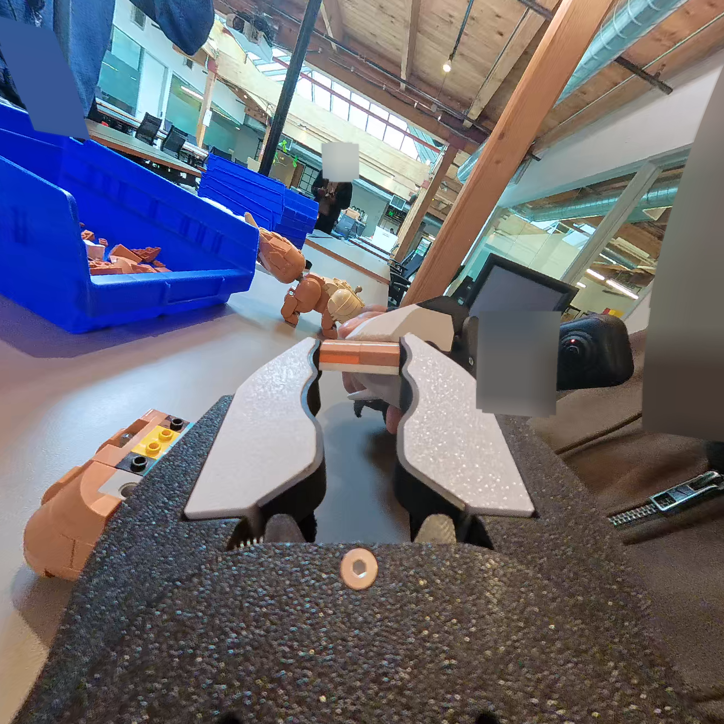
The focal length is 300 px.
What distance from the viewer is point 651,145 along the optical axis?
243.0 centimetres

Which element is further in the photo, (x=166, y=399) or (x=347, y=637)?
(x=166, y=399)

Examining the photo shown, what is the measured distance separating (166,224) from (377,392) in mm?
395

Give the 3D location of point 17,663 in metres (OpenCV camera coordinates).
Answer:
(-0.109, 0.095, 0.096)

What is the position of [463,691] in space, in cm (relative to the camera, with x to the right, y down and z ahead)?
(1.3, 4.1, 3.8)

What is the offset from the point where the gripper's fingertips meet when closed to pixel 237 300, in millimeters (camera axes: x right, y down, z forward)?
(-173, -76, 279)

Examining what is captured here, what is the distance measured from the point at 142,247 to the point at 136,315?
0.196 metres

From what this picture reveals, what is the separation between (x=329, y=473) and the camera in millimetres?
226

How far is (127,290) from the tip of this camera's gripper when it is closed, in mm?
200

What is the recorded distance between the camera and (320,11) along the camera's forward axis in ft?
13.717

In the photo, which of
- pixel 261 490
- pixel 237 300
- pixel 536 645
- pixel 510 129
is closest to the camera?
pixel 536 645

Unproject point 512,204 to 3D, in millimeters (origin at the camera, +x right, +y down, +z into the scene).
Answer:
(2450, -2567, 4940)

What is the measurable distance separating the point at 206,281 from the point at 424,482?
31.4cm

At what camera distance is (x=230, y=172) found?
0.895 metres

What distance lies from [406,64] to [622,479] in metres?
5.961

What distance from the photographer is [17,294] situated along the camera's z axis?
8.80 inches

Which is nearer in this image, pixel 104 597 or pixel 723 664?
pixel 104 597

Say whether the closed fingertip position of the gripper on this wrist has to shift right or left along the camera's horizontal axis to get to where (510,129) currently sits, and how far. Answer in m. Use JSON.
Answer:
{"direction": "right", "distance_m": 0.718}

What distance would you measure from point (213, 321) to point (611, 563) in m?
0.368

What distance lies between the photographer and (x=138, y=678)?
39 millimetres

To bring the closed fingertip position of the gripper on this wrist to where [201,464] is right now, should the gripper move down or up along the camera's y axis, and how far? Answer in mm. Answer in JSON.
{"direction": "down", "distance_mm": 34}

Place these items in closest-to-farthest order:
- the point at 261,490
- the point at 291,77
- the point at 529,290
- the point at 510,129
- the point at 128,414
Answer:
the point at 261,490, the point at 128,414, the point at 529,290, the point at 291,77, the point at 510,129

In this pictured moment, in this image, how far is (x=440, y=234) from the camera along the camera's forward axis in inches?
68.17

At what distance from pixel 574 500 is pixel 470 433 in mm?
25

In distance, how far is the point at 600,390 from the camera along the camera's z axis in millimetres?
261

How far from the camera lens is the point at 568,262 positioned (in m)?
3.134
